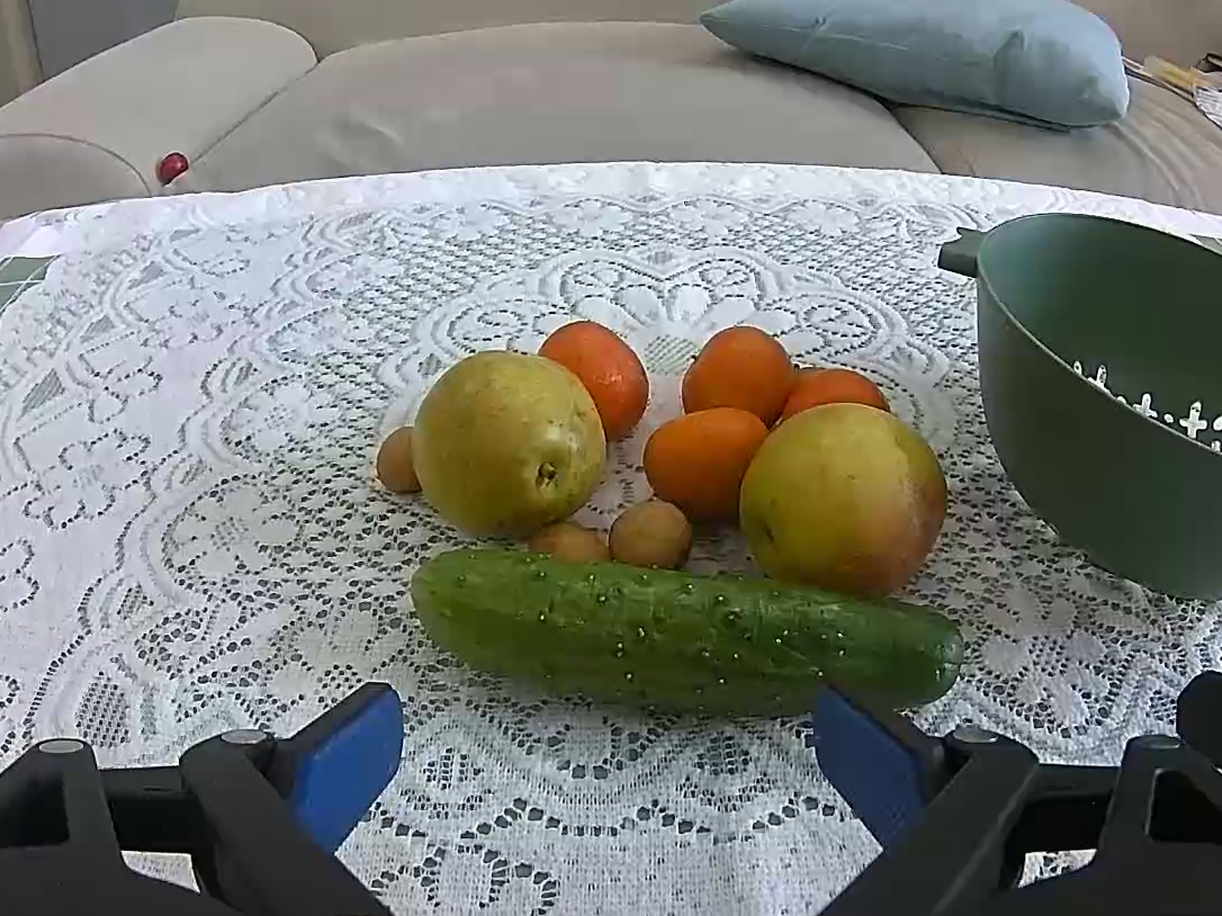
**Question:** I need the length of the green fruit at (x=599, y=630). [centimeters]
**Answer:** I'd guess 15.4 cm.

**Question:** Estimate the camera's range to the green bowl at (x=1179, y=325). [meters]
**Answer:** I'd estimate 0.329 m.

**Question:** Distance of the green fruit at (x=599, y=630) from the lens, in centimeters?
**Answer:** Maybe 21.9 cm.

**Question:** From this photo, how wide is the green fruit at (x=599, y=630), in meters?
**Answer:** It measures about 0.037 m.

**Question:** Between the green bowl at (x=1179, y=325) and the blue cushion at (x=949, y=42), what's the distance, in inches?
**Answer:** Somewhere around 20.2 in.

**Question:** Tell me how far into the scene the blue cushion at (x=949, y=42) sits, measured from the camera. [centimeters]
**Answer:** It's 68.7 cm away.

